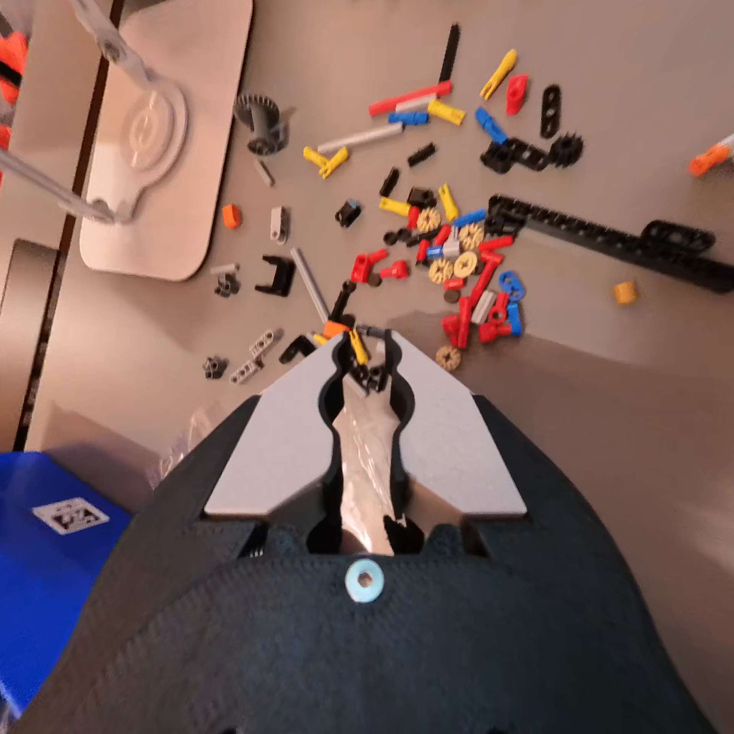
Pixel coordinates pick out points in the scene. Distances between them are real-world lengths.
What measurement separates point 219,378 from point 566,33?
10.80 inches

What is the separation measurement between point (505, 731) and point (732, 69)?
0.23 metres

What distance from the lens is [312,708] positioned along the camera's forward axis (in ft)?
0.12

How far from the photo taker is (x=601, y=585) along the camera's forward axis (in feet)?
0.17

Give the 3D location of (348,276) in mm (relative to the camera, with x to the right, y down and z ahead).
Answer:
(-11, -55, 189)

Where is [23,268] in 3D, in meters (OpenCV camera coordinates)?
(-0.377, -0.108, 0.338)

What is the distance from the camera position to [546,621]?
0.147 ft

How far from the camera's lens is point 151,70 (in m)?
0.26

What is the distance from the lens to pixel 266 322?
0.689 ft

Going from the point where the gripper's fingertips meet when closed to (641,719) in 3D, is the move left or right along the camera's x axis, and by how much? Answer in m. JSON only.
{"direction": "right", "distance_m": 0.033}

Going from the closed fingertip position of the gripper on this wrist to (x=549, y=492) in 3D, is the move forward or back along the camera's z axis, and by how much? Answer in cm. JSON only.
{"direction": "back", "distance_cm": 8.5}

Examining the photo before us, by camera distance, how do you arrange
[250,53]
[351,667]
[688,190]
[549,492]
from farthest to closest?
[250,53], [688,190], [549,492], [351,667]

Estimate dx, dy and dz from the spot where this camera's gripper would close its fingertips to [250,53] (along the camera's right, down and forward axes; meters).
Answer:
(-0.085, -0.215, 0.074)

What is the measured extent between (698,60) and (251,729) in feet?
0.82

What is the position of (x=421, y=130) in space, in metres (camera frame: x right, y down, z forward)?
(0.031, -0.134, 0.175)

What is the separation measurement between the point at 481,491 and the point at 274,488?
45mm

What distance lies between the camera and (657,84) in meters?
0.14

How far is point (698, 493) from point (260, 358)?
0.754 feet

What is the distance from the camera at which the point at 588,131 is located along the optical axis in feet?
0.47

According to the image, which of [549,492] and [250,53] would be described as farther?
[250,53]

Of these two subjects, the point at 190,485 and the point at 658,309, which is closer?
the point at 190,485

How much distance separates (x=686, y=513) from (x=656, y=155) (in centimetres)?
15.2

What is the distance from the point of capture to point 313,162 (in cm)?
19.9

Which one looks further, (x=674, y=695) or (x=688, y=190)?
(x=688, y=190)

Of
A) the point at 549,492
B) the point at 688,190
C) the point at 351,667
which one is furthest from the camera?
the point at 688,190

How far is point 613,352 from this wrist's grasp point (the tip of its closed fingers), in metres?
0.11

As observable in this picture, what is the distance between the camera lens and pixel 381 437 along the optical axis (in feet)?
0.57
